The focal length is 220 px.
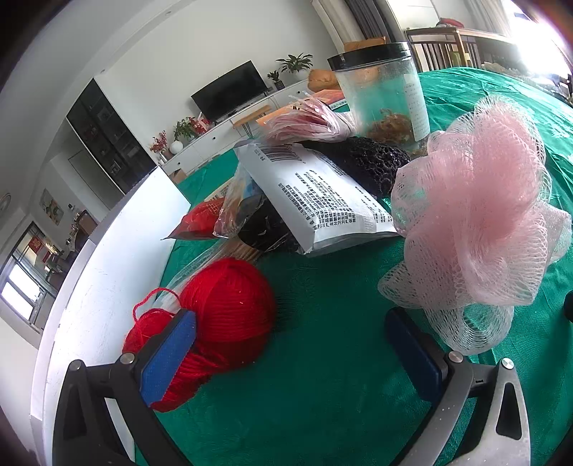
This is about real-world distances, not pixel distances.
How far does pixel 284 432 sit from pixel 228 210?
149mm

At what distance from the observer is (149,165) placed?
98.95 inches

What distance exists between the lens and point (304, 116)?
4.70 inches

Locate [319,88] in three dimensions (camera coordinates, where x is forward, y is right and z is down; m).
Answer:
(1.575, 0.261, -1.399)

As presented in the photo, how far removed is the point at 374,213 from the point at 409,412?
11.9 centimetres

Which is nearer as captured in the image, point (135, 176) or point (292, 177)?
point (292, 177)

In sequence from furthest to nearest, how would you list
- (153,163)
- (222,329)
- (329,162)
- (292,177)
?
1. (153,163)
2. (329,162)
3. (292,177)
4. (222,329)

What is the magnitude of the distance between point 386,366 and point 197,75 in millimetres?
3101

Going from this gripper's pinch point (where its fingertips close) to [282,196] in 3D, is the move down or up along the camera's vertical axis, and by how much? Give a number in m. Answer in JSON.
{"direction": "up", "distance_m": 0.063}

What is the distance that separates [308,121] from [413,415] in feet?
0.568

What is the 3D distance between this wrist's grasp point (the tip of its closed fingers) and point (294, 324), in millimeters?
18

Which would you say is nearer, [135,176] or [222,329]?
[222,329]

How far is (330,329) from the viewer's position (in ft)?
0.409

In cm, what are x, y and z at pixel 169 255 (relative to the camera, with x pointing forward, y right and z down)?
(29.0, -17.5, 1.3)

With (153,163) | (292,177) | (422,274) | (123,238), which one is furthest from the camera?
(153,163)

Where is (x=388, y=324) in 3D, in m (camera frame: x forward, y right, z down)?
(0.102, 0.051, 0.040)

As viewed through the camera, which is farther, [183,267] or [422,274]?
[183,267]

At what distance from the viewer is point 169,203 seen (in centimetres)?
32.5

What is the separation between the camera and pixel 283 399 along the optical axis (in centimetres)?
10.6

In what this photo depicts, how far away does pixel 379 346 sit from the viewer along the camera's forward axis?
104 mm

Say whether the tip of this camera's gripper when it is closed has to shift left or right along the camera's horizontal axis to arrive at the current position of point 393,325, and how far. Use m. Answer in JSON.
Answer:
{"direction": "right", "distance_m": 0.052}

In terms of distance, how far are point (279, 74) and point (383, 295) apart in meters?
2.925

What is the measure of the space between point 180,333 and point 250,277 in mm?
53

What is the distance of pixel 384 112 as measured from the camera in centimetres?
15.9

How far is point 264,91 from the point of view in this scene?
224.1cm

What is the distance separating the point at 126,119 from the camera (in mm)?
2026

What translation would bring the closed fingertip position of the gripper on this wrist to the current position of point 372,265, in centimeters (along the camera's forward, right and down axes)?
(0.9, 5.5, -2.3)
